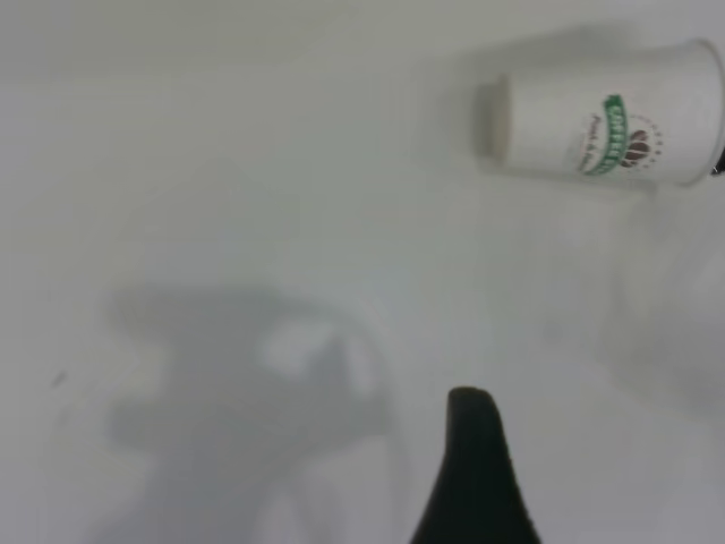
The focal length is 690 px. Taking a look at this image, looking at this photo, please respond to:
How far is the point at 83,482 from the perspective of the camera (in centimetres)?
40.4

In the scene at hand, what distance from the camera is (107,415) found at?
0.408m

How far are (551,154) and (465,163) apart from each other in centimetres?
6.6

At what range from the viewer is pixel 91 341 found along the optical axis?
41.0 centimetres

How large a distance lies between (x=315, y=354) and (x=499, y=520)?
0.348 metres

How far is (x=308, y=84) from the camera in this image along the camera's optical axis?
44.3cm

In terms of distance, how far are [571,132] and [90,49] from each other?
0.954 ft

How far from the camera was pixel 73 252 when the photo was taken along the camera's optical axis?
0.413 metres

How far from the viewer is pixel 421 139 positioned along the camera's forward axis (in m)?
0.451

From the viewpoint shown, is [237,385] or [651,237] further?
[651,237]

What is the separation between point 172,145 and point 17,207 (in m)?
0.096

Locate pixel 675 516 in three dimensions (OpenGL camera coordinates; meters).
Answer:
(0.199, -0.154, -0.456)

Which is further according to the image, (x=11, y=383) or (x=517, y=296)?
(x=517, y=296)

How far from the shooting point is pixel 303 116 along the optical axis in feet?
1.446

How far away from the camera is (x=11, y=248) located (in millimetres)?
408

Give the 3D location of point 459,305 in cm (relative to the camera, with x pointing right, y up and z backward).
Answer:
(5.7, -1.6, -44.6)

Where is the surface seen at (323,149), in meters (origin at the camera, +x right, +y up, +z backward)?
(-0.030, 0.084, -0.441)

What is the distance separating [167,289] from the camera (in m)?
0.419

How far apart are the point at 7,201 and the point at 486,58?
0.311m

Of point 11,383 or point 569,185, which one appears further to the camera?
point 569,185
